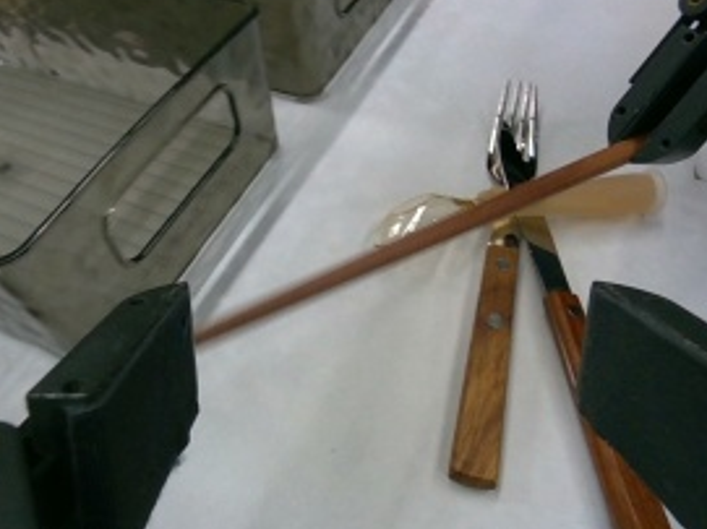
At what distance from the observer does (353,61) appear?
13.41 inches

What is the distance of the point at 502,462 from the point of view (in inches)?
7.69

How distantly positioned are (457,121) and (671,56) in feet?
0.45

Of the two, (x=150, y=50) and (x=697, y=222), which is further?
(x=150, y=50)

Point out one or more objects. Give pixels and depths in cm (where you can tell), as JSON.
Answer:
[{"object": "wooden-handled knife", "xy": [630, 509], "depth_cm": 17.3}, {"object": "wooden-handled fork", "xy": [489, 355], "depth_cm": 20.8}, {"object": "clear spoon", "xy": [416, 220]}]

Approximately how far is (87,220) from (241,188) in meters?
0.10

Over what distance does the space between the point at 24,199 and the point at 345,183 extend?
0.16m

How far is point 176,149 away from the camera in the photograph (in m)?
0.30

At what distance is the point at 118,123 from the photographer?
0.31 m

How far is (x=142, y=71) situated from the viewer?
0.31 metres

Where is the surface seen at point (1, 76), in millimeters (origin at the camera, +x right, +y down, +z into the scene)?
(-220, -117, 348)

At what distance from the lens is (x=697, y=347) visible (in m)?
0.07

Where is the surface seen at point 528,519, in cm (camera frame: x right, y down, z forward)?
(5.7, 8.4, 18.4)

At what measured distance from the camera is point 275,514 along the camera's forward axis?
0.19 metres

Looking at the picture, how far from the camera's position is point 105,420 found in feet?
0.21

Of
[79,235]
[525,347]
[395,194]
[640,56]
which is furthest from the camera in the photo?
[640,56]

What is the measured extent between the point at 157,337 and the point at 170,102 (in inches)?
5.82
